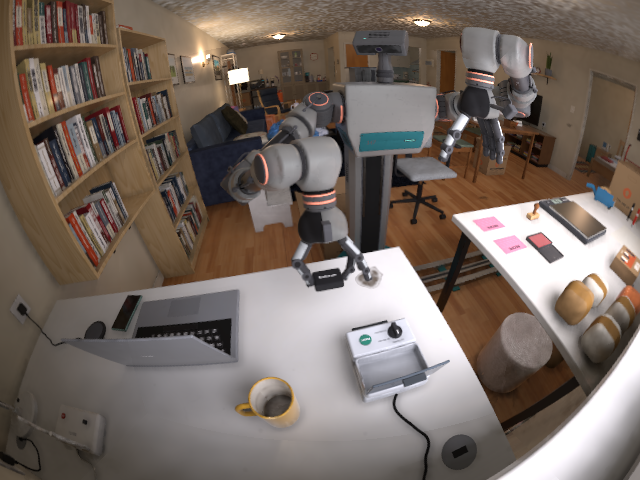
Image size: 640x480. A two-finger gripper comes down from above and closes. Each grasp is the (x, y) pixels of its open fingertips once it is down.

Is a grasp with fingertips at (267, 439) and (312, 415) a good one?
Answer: No

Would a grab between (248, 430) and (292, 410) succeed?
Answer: No

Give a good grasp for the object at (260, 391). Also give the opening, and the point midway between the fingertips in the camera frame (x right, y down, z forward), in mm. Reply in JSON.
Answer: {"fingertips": [[263, 423], [299, 398]], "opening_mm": 90, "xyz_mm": [-76, 338, 426]}

